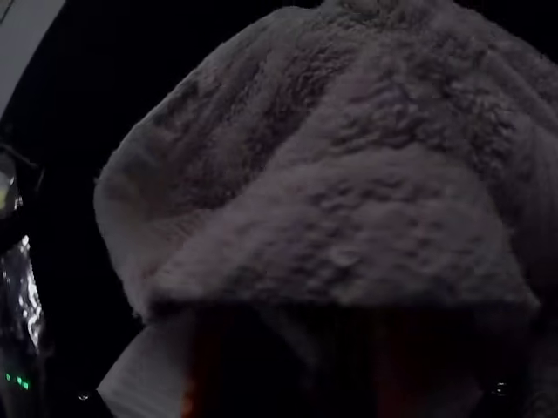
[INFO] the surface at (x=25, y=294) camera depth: 24 centimetres
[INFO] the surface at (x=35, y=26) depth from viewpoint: 35 centimetres
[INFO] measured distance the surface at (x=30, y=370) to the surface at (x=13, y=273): 6 centimetres
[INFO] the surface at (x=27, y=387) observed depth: 23 centimetres
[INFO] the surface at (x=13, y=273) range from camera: 25 centimetres
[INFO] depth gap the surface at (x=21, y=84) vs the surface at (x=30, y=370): 7 centimetres
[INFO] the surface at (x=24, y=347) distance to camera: 24 centimetres
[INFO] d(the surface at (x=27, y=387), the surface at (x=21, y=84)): 22 centimetres
